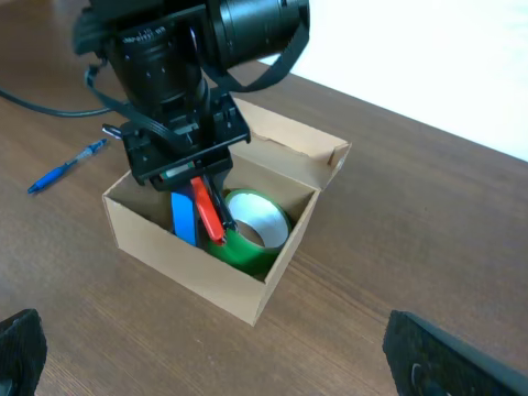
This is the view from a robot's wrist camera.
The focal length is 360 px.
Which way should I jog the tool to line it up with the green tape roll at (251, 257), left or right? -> right
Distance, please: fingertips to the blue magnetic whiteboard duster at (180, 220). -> around 28.4 cm
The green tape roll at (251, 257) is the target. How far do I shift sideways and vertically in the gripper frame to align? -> right by 3.4 cm, down by 14.8 cm
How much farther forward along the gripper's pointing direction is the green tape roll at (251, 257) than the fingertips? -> around 25.1 cm
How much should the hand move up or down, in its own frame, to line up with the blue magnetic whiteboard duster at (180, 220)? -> down by 10.8 cm
